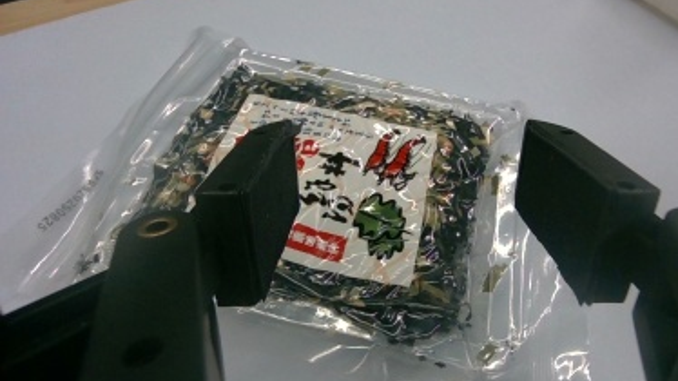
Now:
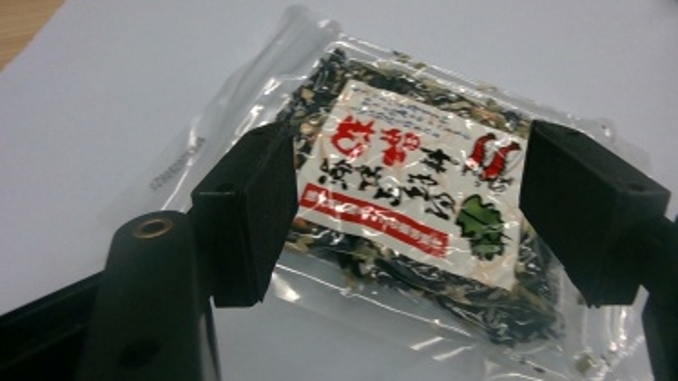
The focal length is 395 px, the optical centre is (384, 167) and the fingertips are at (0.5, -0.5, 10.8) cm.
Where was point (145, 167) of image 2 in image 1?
[30, 208]
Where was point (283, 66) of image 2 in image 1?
[183, 88]
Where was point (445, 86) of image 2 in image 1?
[349, 88]
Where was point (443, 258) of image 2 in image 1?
[339, 262]
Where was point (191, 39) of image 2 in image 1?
[92, 73]
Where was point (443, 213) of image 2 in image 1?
[340, 216]
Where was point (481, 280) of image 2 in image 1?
[378, 279]
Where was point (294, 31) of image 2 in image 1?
[197, 53]
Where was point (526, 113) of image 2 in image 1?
[433, 105]
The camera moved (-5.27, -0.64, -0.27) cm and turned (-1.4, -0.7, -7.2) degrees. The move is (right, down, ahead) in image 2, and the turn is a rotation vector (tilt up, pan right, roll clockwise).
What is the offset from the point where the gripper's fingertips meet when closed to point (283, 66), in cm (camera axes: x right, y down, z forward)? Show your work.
Match in image 1: (183, 88)
Lens distortion: small
Corrected for the turn = (183, 88) rotated by (1.4, 0.7, 7.2) degrees = (200, 54)
Parallax in x = 200 - 283 = -83 px
Pixels from centre = 200 - 384 = -184 px
Depth = (focal length · move right - pixels from centre · move ahead) / parallax = (395 · (-5.27) - (-184) · (-0.27)) / (-83) = (-2081.65 - 49.68) / (-83) = -2131.33 / (-83) = 25.7 cm
Right of the camera = (x - centre x) · depth / focal length = (283 - 384) · 25.7 / 395 = -6.6 cm
Down from the camera = (y - centre y) · depth / focal length = (66 - 167) · 25.7 / 395 = -6.6 cm
Offset = (right, down, depth) - fingertips = (-6.6, -6.6, 25.7) - (0.5, -0.5, 10.8) = (-7.1, -6.1, 14.9) cm
Between the fingers? no
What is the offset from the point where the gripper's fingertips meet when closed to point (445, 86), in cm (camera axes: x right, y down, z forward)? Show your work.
Match in image 1: (349, 88)
Lens distortion: small
Corrected for the turn = (349, 88) rotated by (1.4, 0.7, 7.2) degrees = (364, 75)
Parallax in x = 364 - 445 = -81 px
Pixels from centre = 364 - 384 = -20 px
Depth = (focal length · move right - pixels from centre · move ahead) / parallax = (395 · (-5.27) - (-20) · (-0.27)) / (-81) = (-2081.65 - 5.4) / (-81) = -2087.05 / (-81) = 25.8 cm
Right of the camera = (x - centre x) · depth / focal length = (445 - 384) · 25.8 / 395 = 4.0 cm
Down from the camera = (y - centre y) · depth / focal length = (86 - 167) · 25.8 / 395 = -5.3 cm
Offset = (right, down, depth) - fingertips = (4.0, -5.3, 25.8) - (0.5, -0.5, 10.8) = (3.5, -4.8, 15.0) cm
Between the fingers? no
